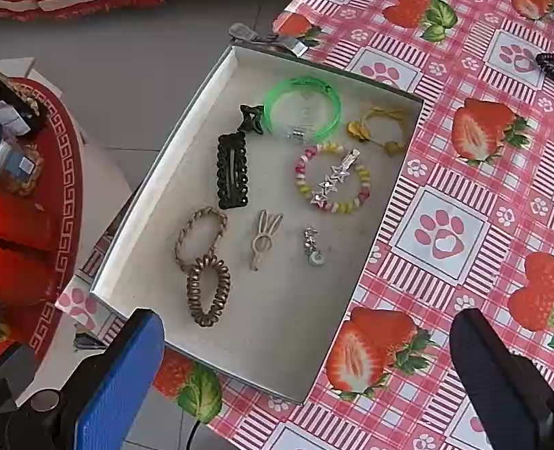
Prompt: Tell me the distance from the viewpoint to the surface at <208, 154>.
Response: 407 mm.

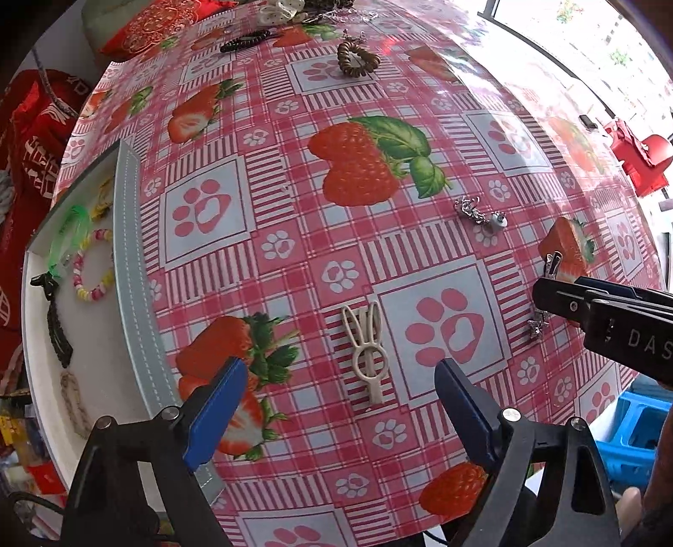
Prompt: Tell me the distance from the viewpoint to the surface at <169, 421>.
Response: 62 mm.

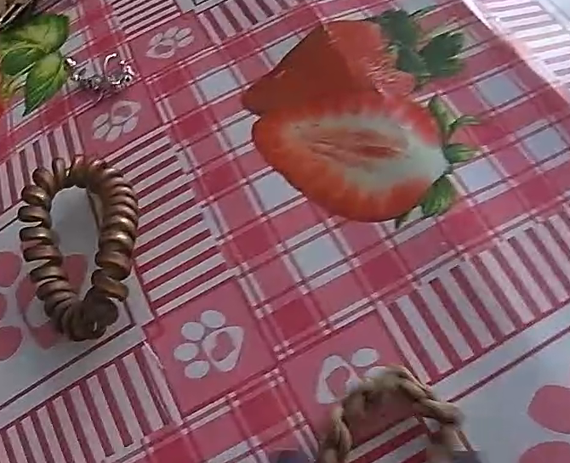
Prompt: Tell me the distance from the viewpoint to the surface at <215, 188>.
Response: 162 mm.

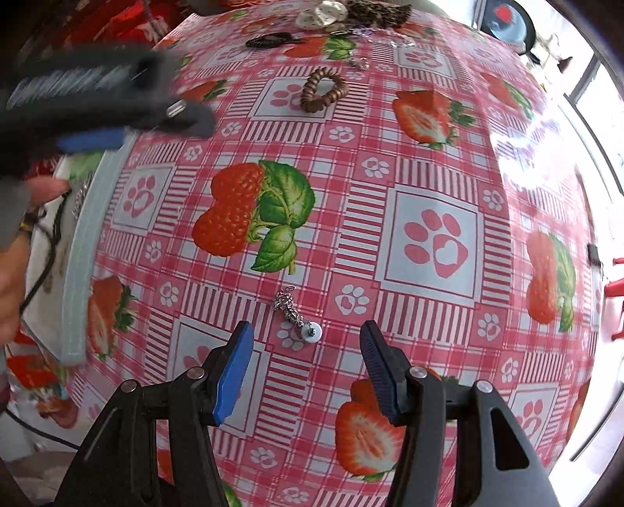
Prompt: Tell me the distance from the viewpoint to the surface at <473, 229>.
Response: 137 mm.

